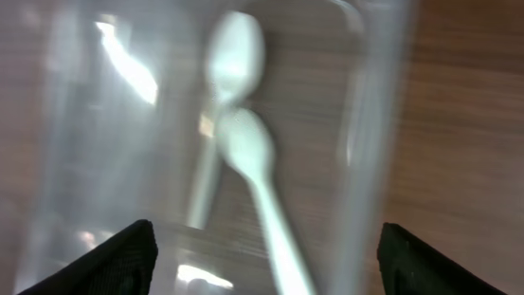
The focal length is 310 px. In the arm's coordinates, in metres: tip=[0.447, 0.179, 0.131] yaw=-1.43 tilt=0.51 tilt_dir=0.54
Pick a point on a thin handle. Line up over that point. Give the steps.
Thin handle: pixel (291, 272)
Spot straight below the gripper: (306, 176)
Gap right in the picture ≈ -0.011 m
Gap up in the picture ≈ -0.071 m
Picture right, in the arm's axes = (cos(yaw), sin(yaw)) = (cos(-1.43), sin(-1.43)) = (0.140, -0.990)
Picture up, in the arm's axes = (-sin(yaw), cos(yaw)) = (0.990, 0.140)
Move = gap right × picture right + gap up × picture up = -0.011 × (0.140, -0.990) + (-0.071) × (0.990, 0.140) = (-0.072, 0.001) m
Target = tip + move = (0.447, 0.179) + (-0.072, 0.001) = (0.375, 0.180) m
Length of the move = √((-0.072)² + 0.001²) = 0.072 m
Lined up already (within 0.02 m)? 0.072 ≥ 0.02, so no
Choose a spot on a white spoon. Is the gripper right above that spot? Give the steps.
White spoon: pixel (244, 138)
Spot straight below the gripper: (306, 176)
Gap right in the picture ≈ -0.046 m
Gap up in the picture ≈ 0.028 m
Picture right, in the arm's axes = (cos(yaw), sin(yaw)) = (cos(-1.43), sin(-1.43)) = (0.140, -0.990)
Picture up, in the arm's axes = (-sin(yaw), cos(yaw)) = (0.990, 0.140)
Move = gap right × picture right + gap up × picture up = -0.046 × (0.140, -0.990) + 0.028 × (0.990, 0.140) = (0.021, 0.049) m
Target = tip + move = (0.447, 0.179) + (0.021, 0.049) = (0.468, 0.228) m
Length of the move = √(0.021² + 0.049²) = 0.053 m
Lined up (within 0.02 m)? 0.053 ≥ 0.02, so no
